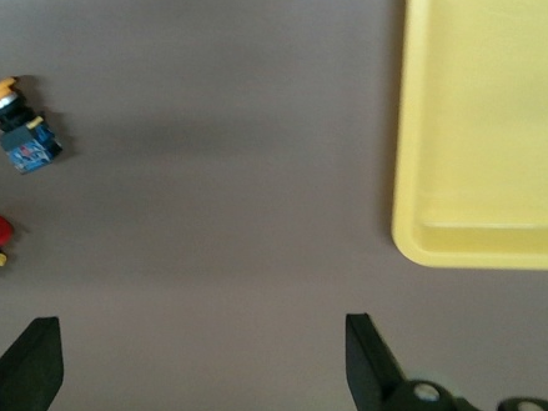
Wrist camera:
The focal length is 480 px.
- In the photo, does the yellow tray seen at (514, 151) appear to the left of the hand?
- Nope.
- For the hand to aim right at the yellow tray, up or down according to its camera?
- In the picture, up.
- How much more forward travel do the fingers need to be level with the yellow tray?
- About 23.4 cm.
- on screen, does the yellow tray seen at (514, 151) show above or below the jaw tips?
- The yellow tray seen at (514, 151) appears above the jaw tips in the photo.
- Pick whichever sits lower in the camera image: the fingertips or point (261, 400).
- Point (261, 400) is lower in the camera image.
